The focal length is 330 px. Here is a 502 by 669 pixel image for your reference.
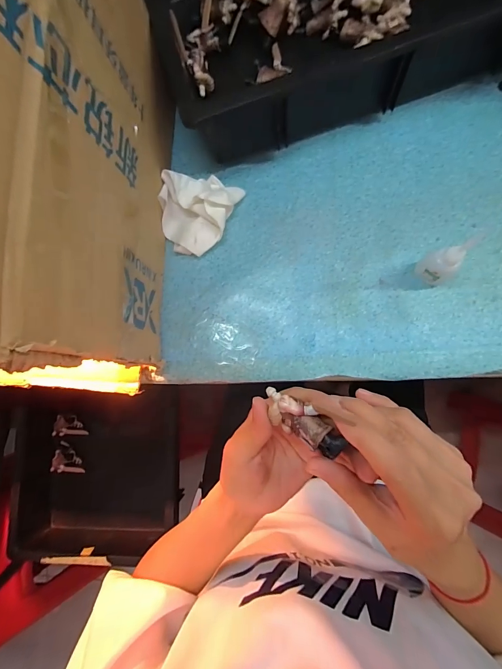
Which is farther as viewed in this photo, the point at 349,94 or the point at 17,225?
the point at 349,94

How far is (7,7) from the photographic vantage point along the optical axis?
0.169 metres

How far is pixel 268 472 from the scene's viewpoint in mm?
247

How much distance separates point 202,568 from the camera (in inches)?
12.43

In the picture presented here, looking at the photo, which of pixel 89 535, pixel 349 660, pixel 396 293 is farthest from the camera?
pixel 89 535

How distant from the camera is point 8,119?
17.1 centimetres

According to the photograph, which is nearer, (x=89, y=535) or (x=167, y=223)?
(x=167, y=223)

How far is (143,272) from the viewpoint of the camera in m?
0.336

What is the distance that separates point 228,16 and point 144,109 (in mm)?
210

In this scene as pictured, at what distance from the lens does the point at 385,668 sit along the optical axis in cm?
20.9

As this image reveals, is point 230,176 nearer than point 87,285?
No

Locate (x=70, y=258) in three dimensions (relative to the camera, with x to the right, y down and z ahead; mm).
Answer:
(-117, -49, 212)

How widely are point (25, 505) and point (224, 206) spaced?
2.227 ft

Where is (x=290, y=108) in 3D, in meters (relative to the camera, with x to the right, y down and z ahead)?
(0.049, -0.275, 0.398)

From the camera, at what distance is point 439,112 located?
0.385m

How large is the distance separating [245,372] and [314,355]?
0.081 meters

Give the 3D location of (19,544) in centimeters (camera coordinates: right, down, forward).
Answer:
(-43.8, 39.7, 62.0)

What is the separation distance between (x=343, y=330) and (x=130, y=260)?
9.25 inches

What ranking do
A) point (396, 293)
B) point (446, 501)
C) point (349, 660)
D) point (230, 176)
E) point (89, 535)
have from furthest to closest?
1. point (89, 535)
2. point (230, 176)
3. point (396, 293)
4. point (349, 660)
5. point (446, 501)

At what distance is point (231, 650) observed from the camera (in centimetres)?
22.5

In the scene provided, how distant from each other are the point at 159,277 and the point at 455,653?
0.416 m

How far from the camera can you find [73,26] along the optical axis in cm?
21.5

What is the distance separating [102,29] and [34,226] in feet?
0.614
